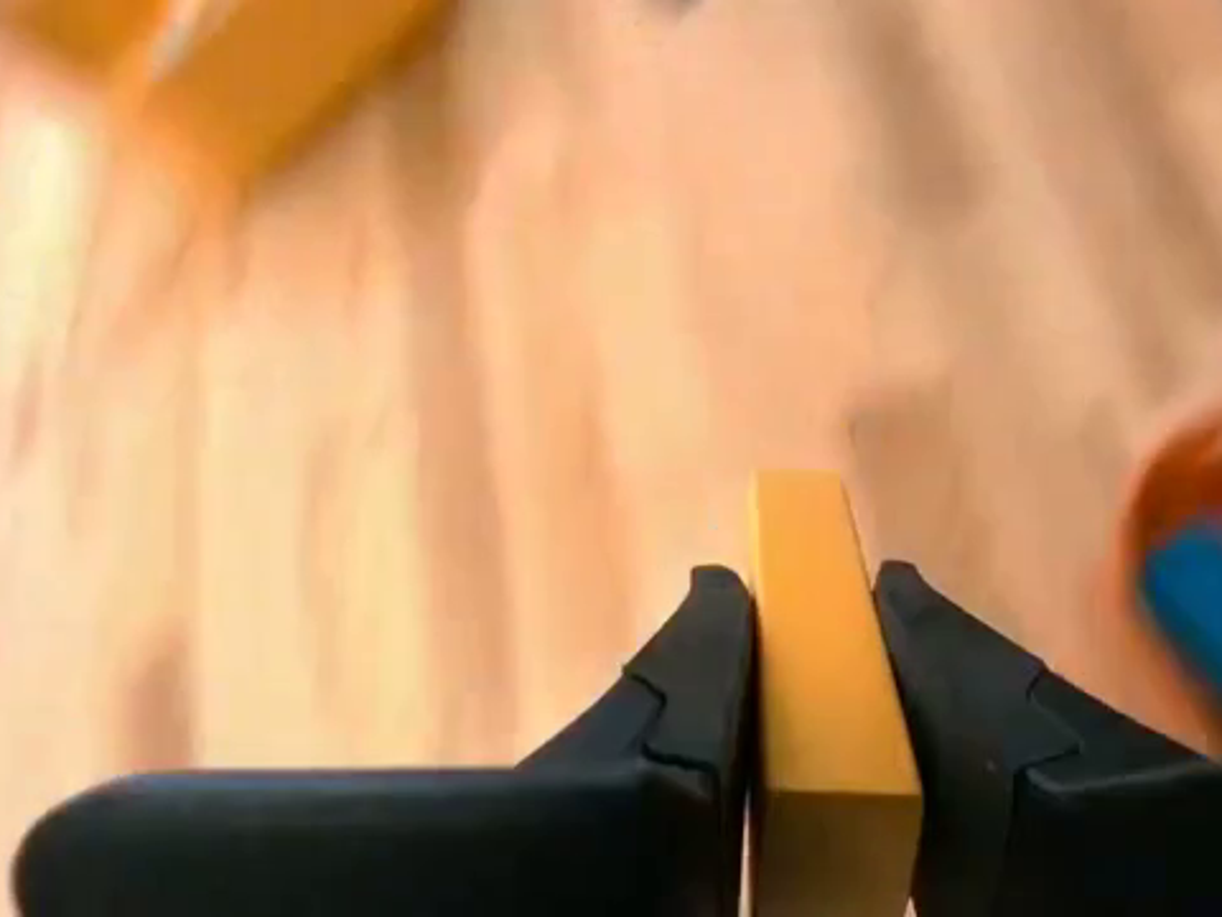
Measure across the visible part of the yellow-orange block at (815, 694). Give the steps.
Real size ≈ 1.4 cm
Edges: (762, 694), (897, 694)
Size in pixels = 897 - 762 = 135 px
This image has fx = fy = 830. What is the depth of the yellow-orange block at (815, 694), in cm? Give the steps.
Depth = focal length × real size / size in pixels = 830 × 1.4 / 135 = 8.6 cm
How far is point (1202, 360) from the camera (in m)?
0.317
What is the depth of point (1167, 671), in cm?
27.7
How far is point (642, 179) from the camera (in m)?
0.373
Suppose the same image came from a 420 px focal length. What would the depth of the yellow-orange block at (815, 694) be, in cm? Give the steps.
Depth = focal length × real size / size in pixels = 420 × 1.4 / 135 = 4.4 cm
